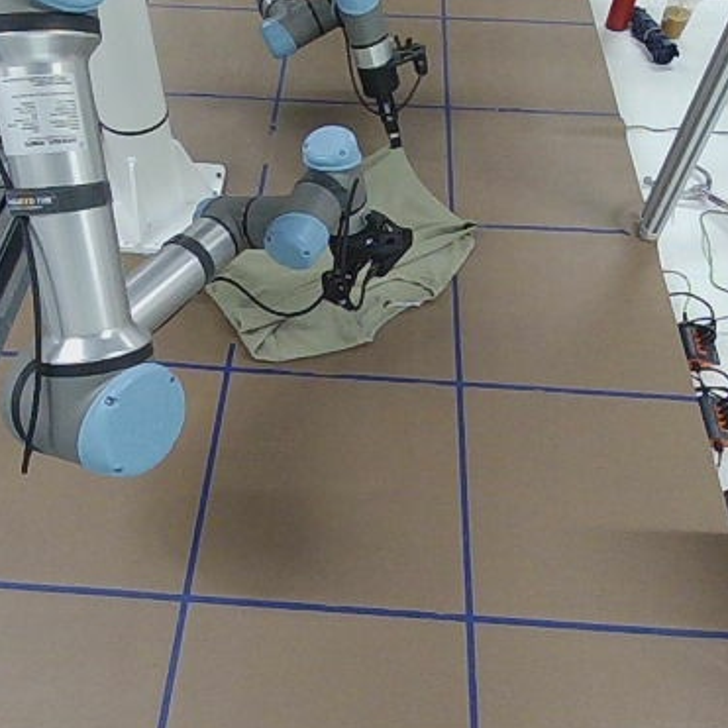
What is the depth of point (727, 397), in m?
1.29
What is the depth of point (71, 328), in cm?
67.7
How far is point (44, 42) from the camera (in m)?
0.59
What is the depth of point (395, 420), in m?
1.19
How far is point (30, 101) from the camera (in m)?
0.61
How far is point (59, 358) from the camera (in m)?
0.68
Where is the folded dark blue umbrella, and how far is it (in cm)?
(644, 28), 203.2 cm
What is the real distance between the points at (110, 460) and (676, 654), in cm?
79.1
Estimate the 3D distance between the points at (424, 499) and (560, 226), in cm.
68.8
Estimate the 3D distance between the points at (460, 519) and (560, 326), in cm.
44.0
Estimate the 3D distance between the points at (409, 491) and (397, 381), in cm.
20.9
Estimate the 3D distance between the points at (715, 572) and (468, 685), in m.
0.41
